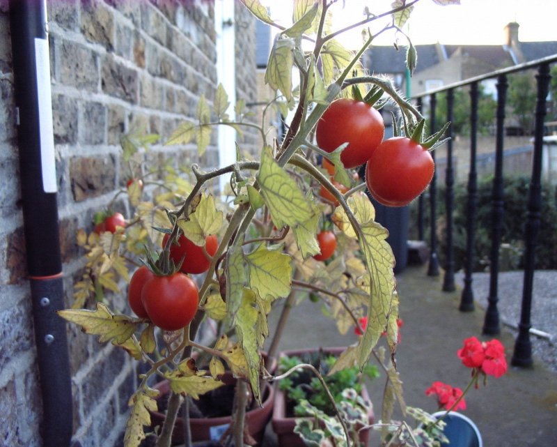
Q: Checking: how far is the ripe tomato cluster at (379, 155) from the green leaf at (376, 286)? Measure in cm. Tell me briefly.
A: About 7.2 cm, straight-line.
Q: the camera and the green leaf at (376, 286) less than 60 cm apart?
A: Yep.
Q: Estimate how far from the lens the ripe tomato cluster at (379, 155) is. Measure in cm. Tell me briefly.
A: The camera is 42.1 cm from the ripe tomato cluster at (379, 155).
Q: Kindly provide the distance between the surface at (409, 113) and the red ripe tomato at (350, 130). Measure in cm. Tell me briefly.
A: About 3.9 cm apart.
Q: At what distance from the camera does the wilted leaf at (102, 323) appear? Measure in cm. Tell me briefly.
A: It's about 47.5 cm away.
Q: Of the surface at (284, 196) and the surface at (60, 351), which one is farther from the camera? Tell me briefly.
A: Probably the surface at (60, 351).
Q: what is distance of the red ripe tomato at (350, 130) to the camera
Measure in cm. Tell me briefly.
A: Close to 42.4 cm.
